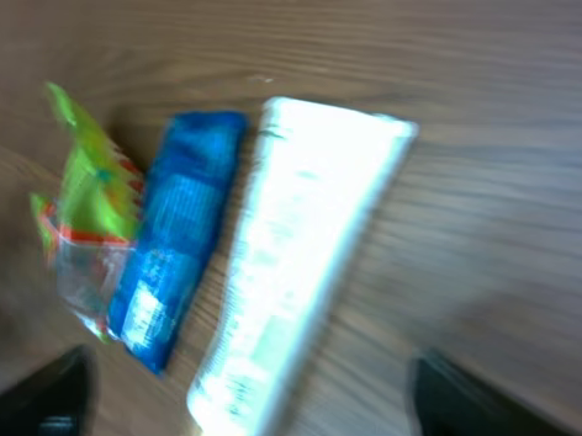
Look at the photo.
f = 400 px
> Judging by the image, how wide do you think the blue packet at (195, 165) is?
Around 47 mm.
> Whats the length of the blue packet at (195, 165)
Around 172 mm.
